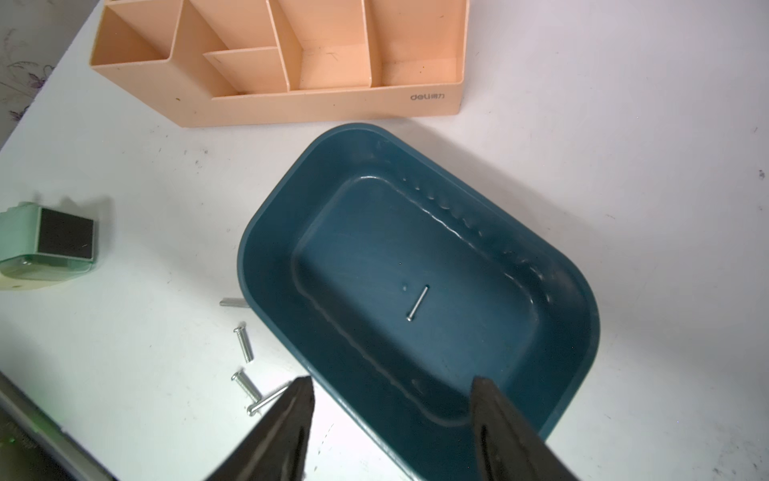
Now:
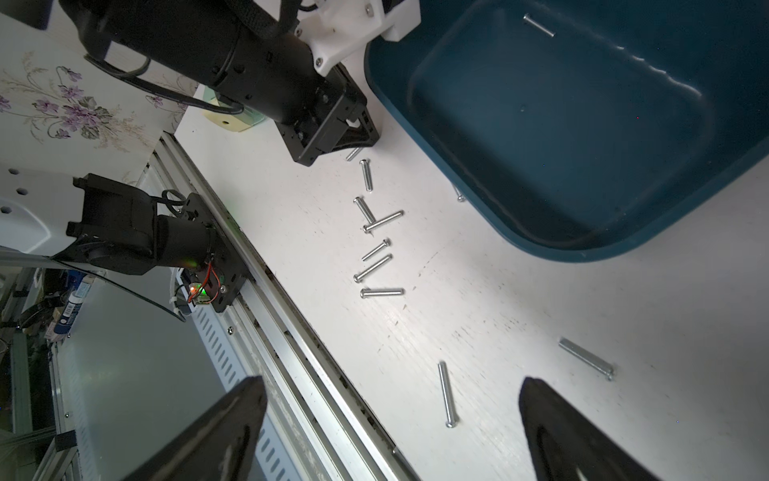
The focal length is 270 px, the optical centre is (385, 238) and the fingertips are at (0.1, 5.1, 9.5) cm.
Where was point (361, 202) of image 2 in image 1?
[242, 377]
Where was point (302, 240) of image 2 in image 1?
[166, 434]
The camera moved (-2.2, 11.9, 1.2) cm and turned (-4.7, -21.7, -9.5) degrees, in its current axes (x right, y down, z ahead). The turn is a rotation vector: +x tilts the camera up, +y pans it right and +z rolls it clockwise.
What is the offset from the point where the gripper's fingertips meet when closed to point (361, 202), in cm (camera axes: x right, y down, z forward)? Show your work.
Same point in image 1: (242, 377)
Lens distortion: small, but non-square pixels can throw off triangulation
Estimated depth ~ 28.4 cm
Right of the camera ~ -2.4 cm
Down from the camera ~ -3.6 cm
From the fingertips = (right, down, depth) - fingertips = (-2.4, -3.6, 28.4) - (0.1, 5.1, 9.5) = (-2.5, -8.7, 18.9) cm
Between the fingers? no
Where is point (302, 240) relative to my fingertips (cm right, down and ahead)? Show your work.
Same point in image 1: (166, 434)
Lens distortion: small, but non-square pixels can throw off triangulation
Estimated depth ~ 32.0 cm
Right of the camera = (x - centre x) * depth / focal length = (302 - 385) * 32.0 / 270 = -9.8 cm
Down from the camera = (y - centre y) * depth / focal length = (240 - 238) * 32.0 / 270 = 0.2 cm
From the fingertips = (right, down, depth) - fingertips = (-9.8, 0.2, 32.0) - (0.1, 5.1, 9.5) = (-9.9, -4.9, 22.5) cm
Between the fingers? no
